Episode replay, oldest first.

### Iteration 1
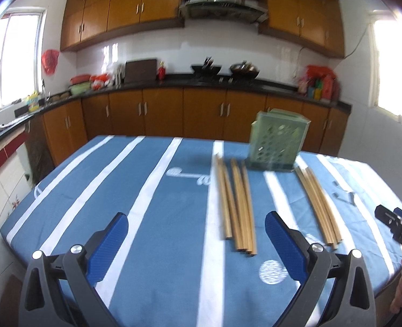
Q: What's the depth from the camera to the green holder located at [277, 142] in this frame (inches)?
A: approximately 13.5 inches
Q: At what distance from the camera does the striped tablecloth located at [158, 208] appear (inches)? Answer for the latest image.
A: approximately 10.4 inches

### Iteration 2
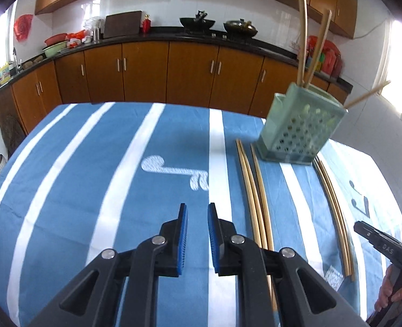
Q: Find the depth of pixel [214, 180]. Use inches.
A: approximately 8.8 inches
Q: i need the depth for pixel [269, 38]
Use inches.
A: approximately 51.1 inches
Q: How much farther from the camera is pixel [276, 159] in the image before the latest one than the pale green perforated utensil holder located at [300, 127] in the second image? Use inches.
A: 5.8 inches
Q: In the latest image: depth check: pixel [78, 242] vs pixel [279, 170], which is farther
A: pixel [279, 170]
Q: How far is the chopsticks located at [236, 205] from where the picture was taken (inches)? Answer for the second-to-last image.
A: approximately 11.0 inches
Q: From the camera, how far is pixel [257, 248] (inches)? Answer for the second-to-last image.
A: approximately 7.9 inches
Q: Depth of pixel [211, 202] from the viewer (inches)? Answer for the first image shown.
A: approximately 11.2 inches
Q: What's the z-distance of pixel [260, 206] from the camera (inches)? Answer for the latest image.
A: approximately 7.9 inches
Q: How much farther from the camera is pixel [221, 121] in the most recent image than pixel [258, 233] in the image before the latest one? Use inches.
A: 4.4 inches
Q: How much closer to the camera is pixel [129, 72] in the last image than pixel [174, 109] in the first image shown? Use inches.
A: 12.5 inches
